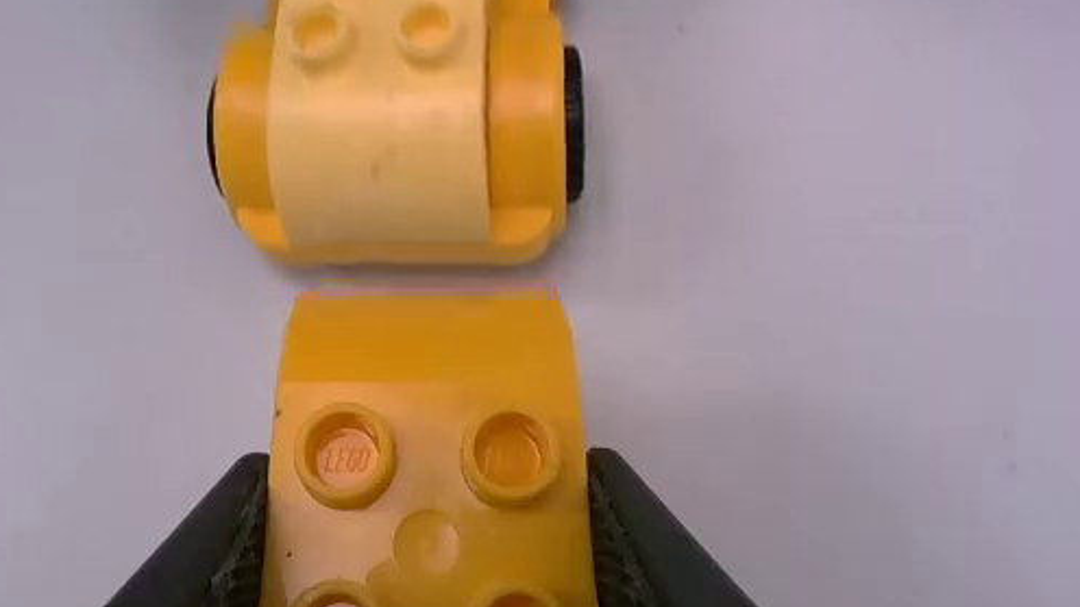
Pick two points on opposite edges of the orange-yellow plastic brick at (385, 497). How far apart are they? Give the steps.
Real size ≈ 3.1 cm
Endpoints: (271, 497), (586, 497)
Size in pixels = 586 − 271 = 315 px
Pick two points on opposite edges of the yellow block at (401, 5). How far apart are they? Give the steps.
Real size ≈ 3.2 cm
Endpoints: (276, 4), (485, 6)
Size in pixels = √((485 − 276)² + (6 − 4)²) = 209 px
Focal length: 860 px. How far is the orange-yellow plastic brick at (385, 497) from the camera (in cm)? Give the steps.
Depth = focal length × real size ÷ size in pixels = 860 × 3.1 ÷ 315 = 8.5 cm
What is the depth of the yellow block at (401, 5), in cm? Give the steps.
Depth = focal length × real size ÷ size in pixels = 860 × 3.2 ÷ 209 = 13.2 cm
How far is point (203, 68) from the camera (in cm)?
17.7
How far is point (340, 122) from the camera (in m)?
0.121
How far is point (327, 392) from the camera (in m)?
0.088
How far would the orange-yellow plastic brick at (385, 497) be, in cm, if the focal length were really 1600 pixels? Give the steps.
Depth = focal length × real size ÷ size in pixels = 1600 × 3.1 ÷ 315 = 15.7 cm
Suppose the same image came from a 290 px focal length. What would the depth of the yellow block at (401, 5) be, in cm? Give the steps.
Depth = focal length × real size ÷ size in pixels = 290 × 3.2 ÷ 209 = 4.4 cm
